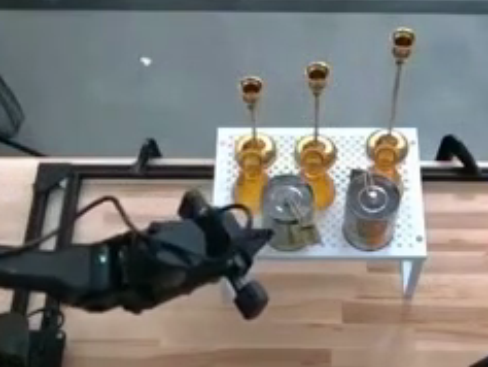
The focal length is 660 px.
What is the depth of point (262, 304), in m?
0.817
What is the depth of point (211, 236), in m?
0.790
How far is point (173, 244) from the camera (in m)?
0.722
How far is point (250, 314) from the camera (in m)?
0.830
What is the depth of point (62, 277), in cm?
73.2
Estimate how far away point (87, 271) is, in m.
0.746
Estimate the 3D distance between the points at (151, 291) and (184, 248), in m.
0.087
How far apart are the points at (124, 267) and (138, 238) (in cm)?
5.7
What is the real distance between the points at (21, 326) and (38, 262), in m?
0.242
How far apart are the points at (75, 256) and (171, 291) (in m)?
0.119
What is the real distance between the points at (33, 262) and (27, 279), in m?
0.020
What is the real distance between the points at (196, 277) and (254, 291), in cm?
7.3
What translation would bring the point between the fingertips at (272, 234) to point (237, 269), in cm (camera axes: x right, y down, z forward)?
-4.1, 4.9, -7.2
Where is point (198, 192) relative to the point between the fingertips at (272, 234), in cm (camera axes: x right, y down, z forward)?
-9.4, -5.0, -5.3
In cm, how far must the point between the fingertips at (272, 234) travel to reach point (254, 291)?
11.9
